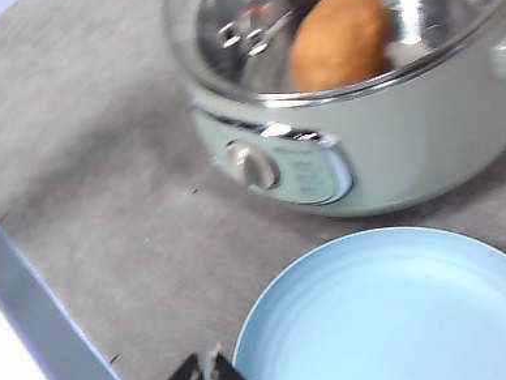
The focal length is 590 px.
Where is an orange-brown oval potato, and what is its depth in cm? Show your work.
Pixel: (339, 45)
Opposite edges: (293, 47), (387, 28)
Size in pixels = sqrt((387 - 293)**2 + (47 - 28)**2) = 96 px
Actual size ~ 6.4 cm
Depth = focal length * actual size / size in pixels = 590 * 6.4 / 96 = 39.3 cm
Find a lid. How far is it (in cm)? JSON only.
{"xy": [240, 1], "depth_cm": 44.6}
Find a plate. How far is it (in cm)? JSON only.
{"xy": [411, 349], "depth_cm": 36.8}
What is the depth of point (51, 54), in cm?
69.9
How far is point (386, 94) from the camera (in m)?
0.317
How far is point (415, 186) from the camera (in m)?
0.377
